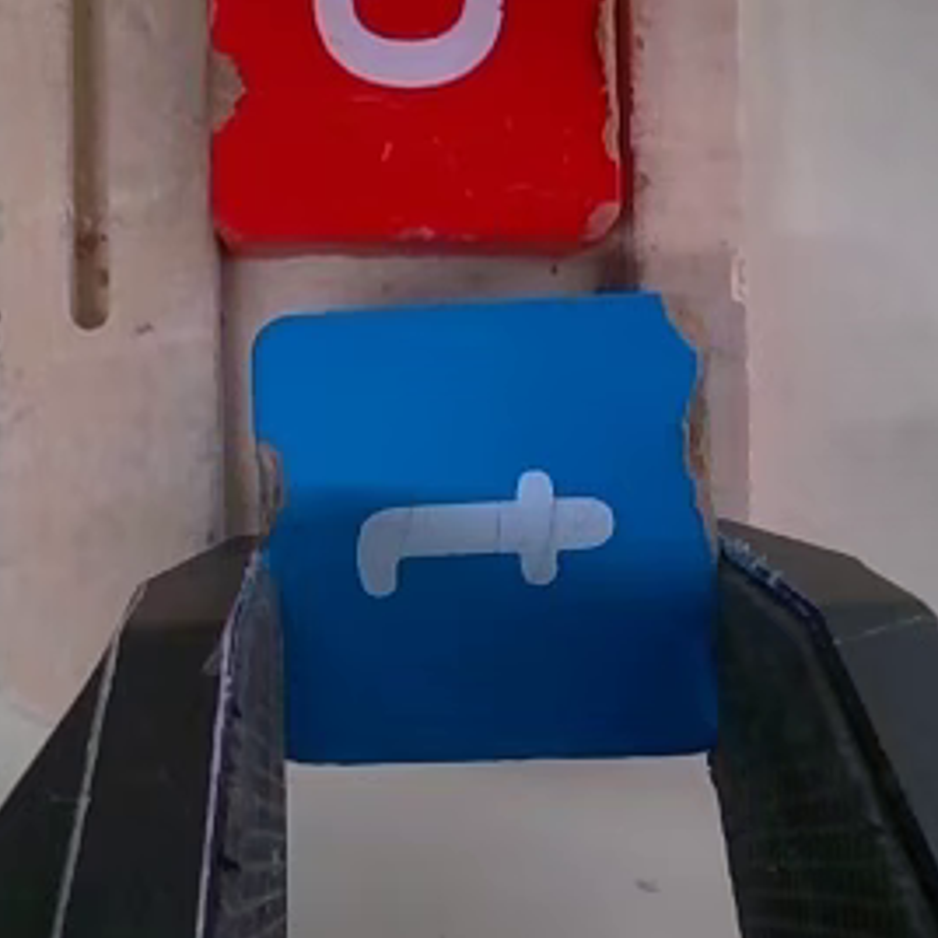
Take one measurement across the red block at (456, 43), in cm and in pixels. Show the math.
True size ≈ 2.9 cm
Opposite edges: (215, 43), (614, 43)
Apparent size = 614 - 215 = 399 px
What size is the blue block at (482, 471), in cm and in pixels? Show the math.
True size ≈ 3.0 cm
Opposite edges: (473, 304), (500, 758)
Apparent size = sqrt((500 - 473)^2 + (758 - 304)^2) = 455 px
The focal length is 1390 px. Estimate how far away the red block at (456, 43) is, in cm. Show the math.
Distance from the camera = focal length * true size / apparent size = 1390 * 2.9 / 399 = 10.1 cm
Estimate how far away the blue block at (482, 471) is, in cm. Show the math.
Distance from the camera = focal length * true size / apparent size = 1390 * 3.0 / 455 = 9.2 cm
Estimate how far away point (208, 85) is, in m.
0.104
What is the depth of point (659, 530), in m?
0.090
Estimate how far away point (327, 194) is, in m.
0.099
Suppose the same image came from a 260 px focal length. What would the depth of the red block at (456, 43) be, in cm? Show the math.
Distance from the camera = focal length * true size / apparent size = 260 * 2.9 / 399 = 1.9 cm
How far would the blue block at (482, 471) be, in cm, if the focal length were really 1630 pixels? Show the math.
Distance from the camera = focal length * true size / apparent size = 1630 * 3.0 / 455 = 10.7 cm
